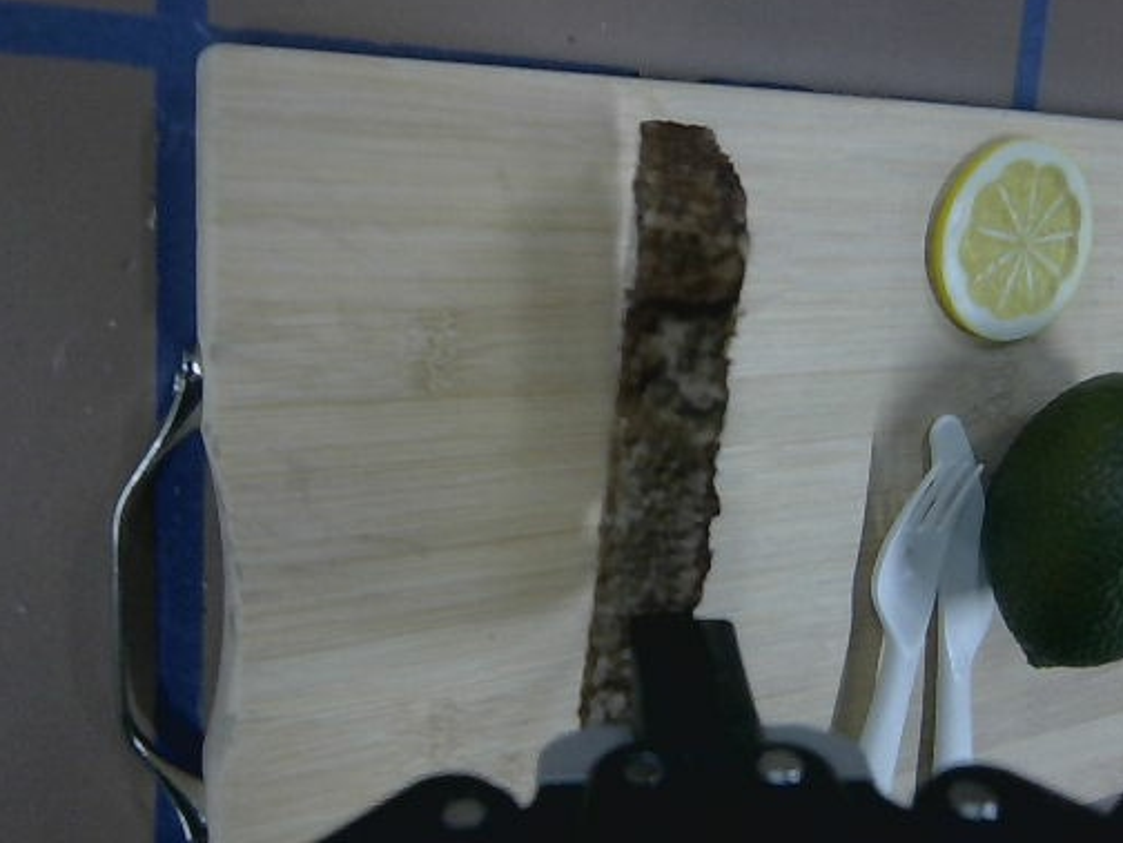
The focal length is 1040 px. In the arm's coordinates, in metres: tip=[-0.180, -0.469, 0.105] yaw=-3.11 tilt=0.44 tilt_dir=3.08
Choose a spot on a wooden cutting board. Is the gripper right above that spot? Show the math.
Wooden cutting board: at (413, 224)
Spot straight below the gripper: (609, 616)
Gap right in the picture ≈ -0.015 m
Gap up in the picture ≈ 0.067 m
Picture right, in the arm's axes = (cos(yaw), sin(yaw)) = (cos(-3.11), sin(-3.11)) = (-1.000, -0.032)
Picture up, in the arm's axes = (-sin(yaw), cos(yaw)) = (0.032, -1.000)
Move = gap right * picture right + gap up * picture up = -0.015 * (-1.000, -0.032) + 0.067 * (0.032, -1.000) = (0.017, -0.067) m
Goal = tip + move = (-0.180, -0.469) + (0.017, -0.067) = (-0.163, -0.536) m
Distance to move = sqrt(0.017^2 + (-0.067)^2) = 0.069 m
Lined up (within 0.02 m)? 0.069 >= 0.02, so no
